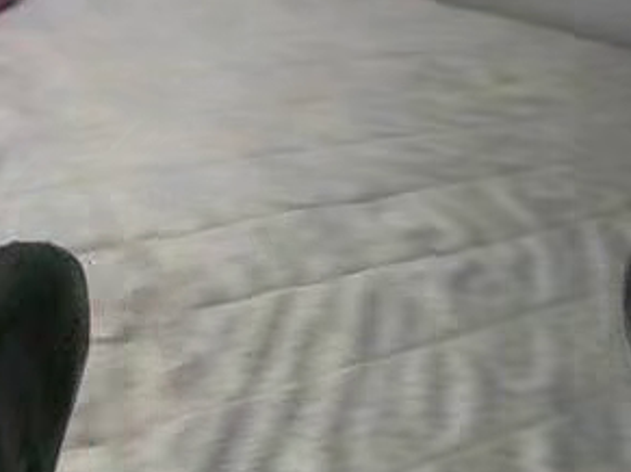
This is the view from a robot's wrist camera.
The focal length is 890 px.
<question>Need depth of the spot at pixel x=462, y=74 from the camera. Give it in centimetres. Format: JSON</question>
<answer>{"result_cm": 107.9}</answer>
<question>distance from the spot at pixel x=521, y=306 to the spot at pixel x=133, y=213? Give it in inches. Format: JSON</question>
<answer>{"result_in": 13.0}</answer>
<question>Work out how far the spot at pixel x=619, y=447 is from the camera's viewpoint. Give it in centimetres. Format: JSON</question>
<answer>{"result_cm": 60.3}</answer>
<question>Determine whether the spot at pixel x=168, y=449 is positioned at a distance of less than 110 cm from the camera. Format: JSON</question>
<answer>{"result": true}</answer>
